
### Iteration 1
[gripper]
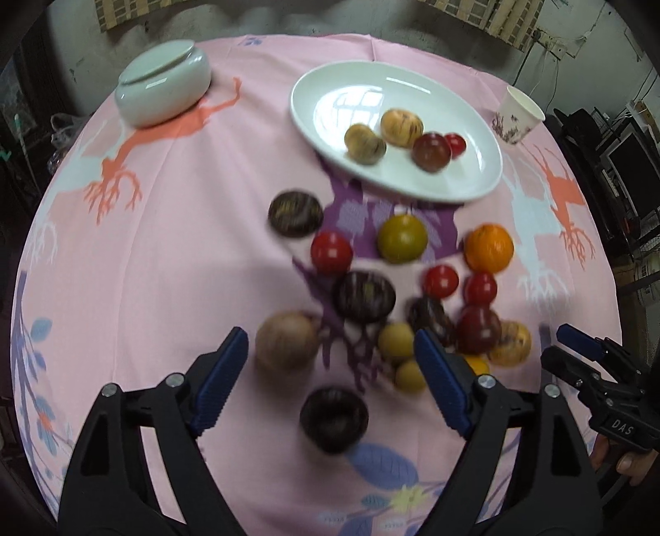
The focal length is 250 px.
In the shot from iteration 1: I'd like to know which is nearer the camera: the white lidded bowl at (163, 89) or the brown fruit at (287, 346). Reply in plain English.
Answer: Between the white lidded bowl at (163, 89) and the brown fruit at (287, 346), the one that comes first in depth is the brown fruit.

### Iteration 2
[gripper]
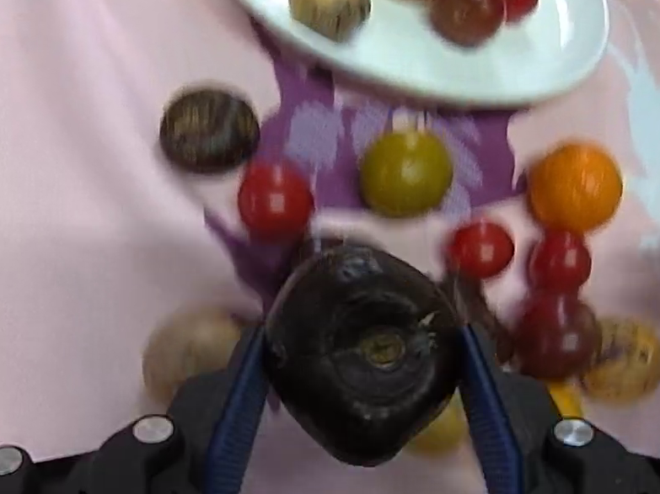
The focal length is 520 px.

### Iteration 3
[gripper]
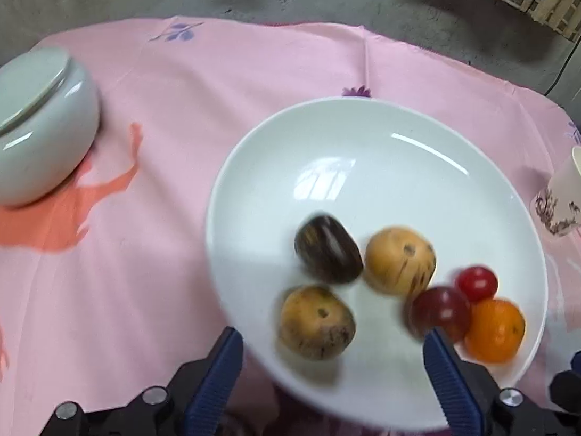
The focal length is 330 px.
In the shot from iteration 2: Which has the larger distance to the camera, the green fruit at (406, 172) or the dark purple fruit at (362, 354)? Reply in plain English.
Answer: Between the green fruit at (406, 172) and the dark purple fruit at (362, 354), the one lying at greater depth is the green fruit.
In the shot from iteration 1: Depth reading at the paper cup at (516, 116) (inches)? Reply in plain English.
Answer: The camera is separated from the paper cup at (516, 116) by 9.3 inches.
